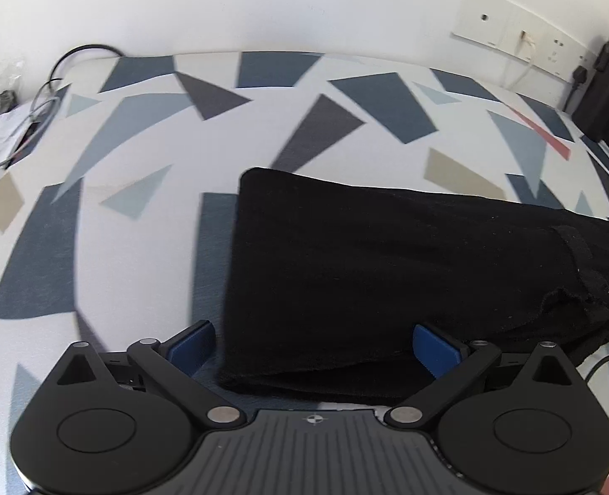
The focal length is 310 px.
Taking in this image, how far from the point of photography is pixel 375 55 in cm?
37.3

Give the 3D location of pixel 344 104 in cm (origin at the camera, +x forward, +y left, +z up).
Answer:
(28.5, -3.9, 14.2)

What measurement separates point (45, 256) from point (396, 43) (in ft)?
1.543

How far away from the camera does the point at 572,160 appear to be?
0.304m

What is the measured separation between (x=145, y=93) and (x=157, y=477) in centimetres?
36.0

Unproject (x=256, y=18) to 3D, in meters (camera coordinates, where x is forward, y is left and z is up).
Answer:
(0.320, 0.065, 0.294)

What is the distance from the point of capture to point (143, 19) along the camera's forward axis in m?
0.290

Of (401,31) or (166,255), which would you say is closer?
(166,255)

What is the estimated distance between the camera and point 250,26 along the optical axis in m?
0.329

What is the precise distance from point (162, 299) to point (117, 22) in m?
0.394

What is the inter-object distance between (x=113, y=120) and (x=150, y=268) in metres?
0.202

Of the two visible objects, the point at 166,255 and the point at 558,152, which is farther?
the point at 558,152

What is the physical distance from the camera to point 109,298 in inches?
6.28

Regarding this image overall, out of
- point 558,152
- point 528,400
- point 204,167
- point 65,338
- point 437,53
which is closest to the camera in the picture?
point 528,400

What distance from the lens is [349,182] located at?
0.736ft

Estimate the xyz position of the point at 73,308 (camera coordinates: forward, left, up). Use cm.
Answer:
(15.4, 14.5, -3.8)

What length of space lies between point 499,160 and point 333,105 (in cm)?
17.9

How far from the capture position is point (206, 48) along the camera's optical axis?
346 mm

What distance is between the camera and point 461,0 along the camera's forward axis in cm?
28.7

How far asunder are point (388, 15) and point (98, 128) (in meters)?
0.379

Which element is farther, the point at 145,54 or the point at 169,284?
the point at 145,54

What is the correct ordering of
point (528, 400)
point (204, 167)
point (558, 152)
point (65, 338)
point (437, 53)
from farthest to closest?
1. point (437, 53)
2. point (558, 152)
3. point (204, 167)
4. point (65, 338)
5. point (528, 400)

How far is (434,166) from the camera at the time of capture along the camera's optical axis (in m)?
0.245
